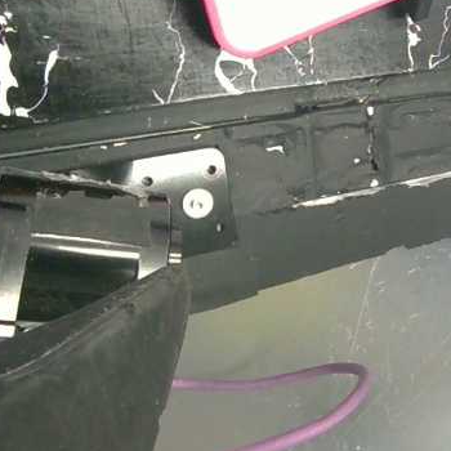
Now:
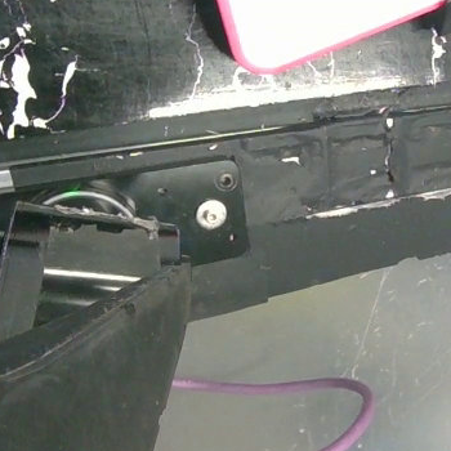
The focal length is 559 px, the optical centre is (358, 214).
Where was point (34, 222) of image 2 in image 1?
[19, 187]
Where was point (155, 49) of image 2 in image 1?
[136, 37]
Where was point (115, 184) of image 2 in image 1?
[99, 174]
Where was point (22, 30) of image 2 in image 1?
[3, 18]
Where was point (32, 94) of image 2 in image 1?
[14, 83]
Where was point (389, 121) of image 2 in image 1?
[370, 109]
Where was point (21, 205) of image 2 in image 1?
[7, 170]
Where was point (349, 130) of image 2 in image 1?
[331, 118]
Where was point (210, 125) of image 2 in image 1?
[193, 116]
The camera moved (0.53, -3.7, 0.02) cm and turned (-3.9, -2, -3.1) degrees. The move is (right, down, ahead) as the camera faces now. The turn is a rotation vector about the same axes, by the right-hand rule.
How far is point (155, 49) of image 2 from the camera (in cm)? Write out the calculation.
In image 1: (136, 37)
Lens distortion: small
Without the rotation = (136, 37) rotated by (3.9, 2, 3.1) degrees = (164, -15)
Disparity in y = -15 − 49 = -64 px
Pixels from centre = -15 − 214 = -229 px
Depth = (focal length × move down − pixels from centre × move ahead) / disparity = (559 × (-3.7) − (-229) × 0.02) / (-64) = (-2068.3 − (-4.58)) / (-64) = -2063.72 / (-64) = 32.2 cm
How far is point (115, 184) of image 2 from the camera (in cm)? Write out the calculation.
In image 1: (99, 174)
Lens distortion: small
Without the rotation = (99, 174) rotated by (3.9, 2, 3.1) degrees = (124, 123)
Disparity in y = 123 − 184 = -61 px
Pixels from centre = 123 − 214 = -91 px
Depth = (focal length × move down − pixels from centre × move ahead) / disparity = (559 × (-3.7) − (-91) × 0.02) / (-61) = (-2068.3 − (-1.82)) / (-61) = -2066.48 / (-61) = 33.9 cm
